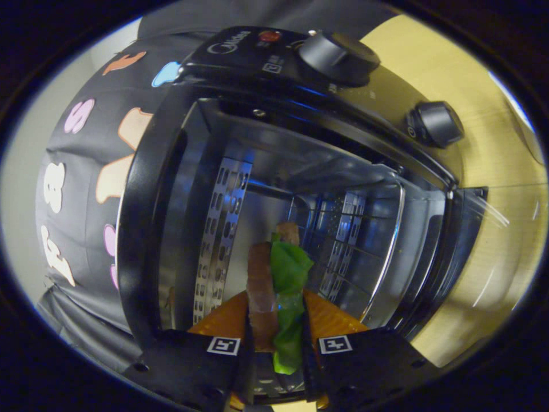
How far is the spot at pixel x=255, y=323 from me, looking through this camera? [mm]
86
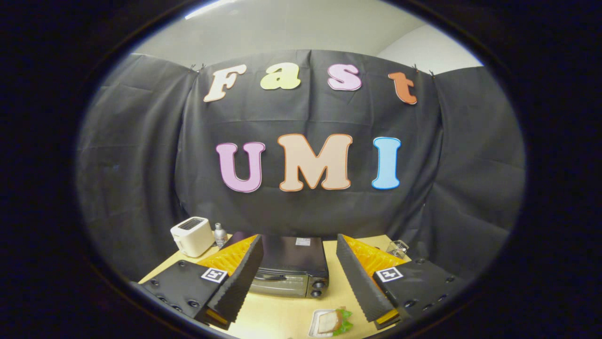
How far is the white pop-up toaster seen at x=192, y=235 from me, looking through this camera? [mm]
491
